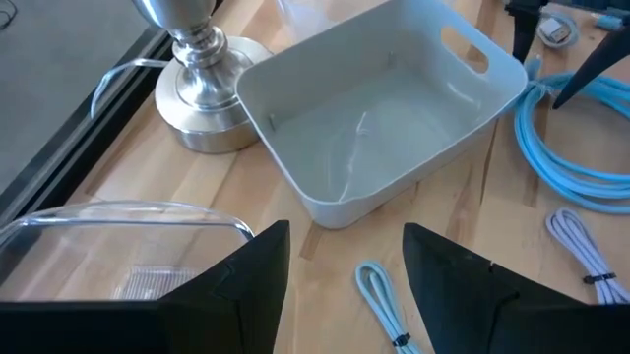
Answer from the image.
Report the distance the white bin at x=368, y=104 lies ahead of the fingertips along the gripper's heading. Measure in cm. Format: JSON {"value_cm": 23.7}
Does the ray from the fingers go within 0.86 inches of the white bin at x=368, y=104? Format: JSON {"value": false}
